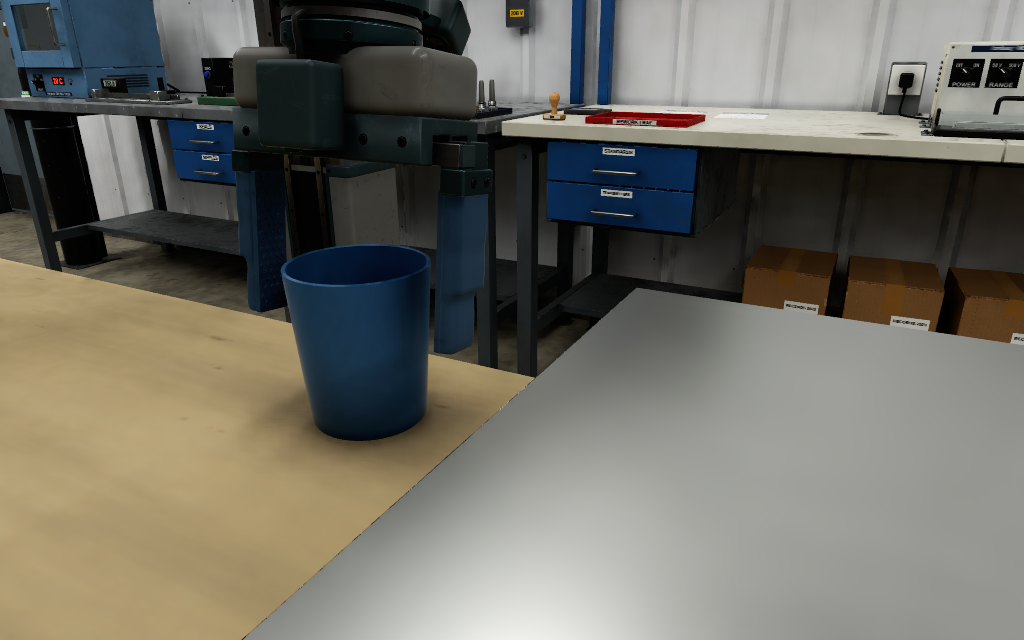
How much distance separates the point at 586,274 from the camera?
287.5 centimetres

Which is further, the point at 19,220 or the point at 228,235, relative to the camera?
the point at 19,220

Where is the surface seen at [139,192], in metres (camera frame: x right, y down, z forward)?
(-2.208, -0.756, 4.090)

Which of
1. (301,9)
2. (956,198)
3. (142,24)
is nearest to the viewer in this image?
(301,9)

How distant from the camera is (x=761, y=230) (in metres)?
2.493

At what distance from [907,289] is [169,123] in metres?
2.593

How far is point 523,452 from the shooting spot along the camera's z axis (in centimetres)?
13.8

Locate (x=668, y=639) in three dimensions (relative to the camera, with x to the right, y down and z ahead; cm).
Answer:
(2.1, 4.4, 9.4)

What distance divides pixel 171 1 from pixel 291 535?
396.4 cm

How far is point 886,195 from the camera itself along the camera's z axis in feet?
7.448

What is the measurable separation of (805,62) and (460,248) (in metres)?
2.332

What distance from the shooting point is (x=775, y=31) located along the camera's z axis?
7.393 feet

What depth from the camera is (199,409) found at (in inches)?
15.11

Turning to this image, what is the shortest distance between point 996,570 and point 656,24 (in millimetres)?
2602

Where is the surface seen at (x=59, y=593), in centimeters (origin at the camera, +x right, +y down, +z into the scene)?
(-16.6, 10.0, 25.3)

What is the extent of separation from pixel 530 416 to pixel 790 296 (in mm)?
2099

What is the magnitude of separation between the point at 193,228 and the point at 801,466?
374.2cm

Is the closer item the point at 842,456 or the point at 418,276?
the point at 842,456

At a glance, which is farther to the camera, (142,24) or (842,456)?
(142,24)

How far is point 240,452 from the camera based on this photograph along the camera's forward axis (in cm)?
34.2

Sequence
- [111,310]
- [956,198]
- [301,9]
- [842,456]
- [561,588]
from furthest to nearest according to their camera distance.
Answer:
1. [956,198]
2. [111,310]
3. [301,9]
4. [842,456]
5. [561,588]

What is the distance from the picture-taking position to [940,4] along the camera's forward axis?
6.710 feet

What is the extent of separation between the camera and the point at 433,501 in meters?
0.123
